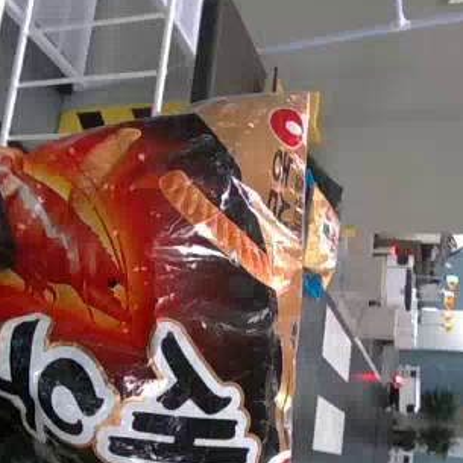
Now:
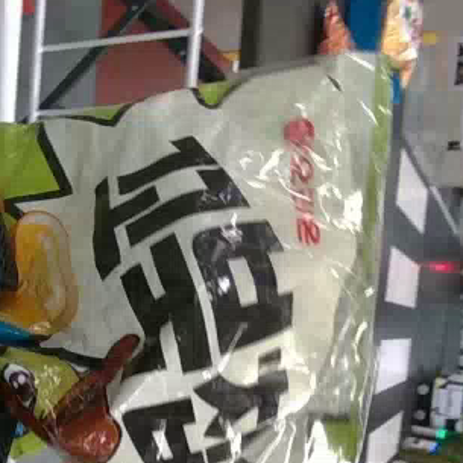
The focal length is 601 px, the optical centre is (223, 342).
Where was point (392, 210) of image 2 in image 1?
[318, 361]
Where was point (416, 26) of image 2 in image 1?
[333, 235]
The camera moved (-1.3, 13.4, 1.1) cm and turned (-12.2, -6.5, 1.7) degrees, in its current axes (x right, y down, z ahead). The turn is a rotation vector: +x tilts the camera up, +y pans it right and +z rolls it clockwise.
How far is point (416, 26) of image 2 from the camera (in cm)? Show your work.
Same point in image 1: (333, 235)
Lens distortion: too large to triangulate
Depth by eye ~ 133.1 cm
